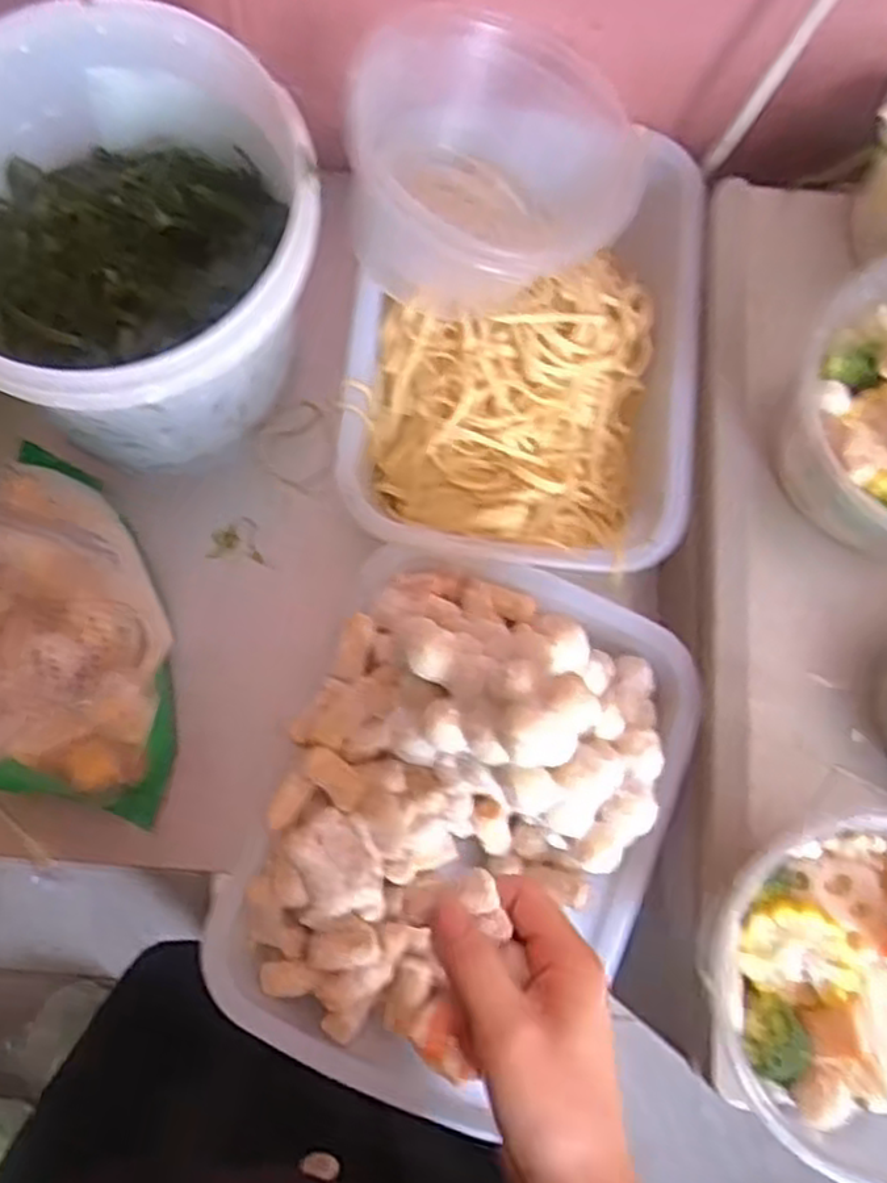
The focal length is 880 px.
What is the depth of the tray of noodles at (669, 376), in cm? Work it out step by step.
Edges: (644, 131), (644, 571)
True size ≈ 28.2 cm
Size in the image = 571 − 131 = 440 px
Depth = focal length × true size / size in the image = 880 × 28.2 / 440 = 56.4 cm
